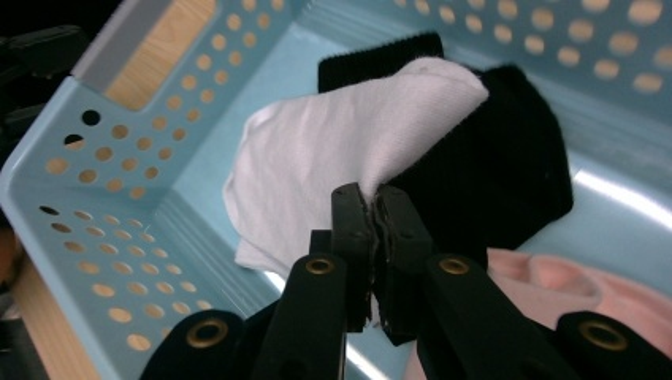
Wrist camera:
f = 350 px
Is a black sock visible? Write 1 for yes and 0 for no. 1
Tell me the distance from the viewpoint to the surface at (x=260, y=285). The distance from the camera to the surface at (x=260, y=285) comes out to 191mm.
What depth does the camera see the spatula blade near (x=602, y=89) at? I can't tell, because I don't see any spatula blade.
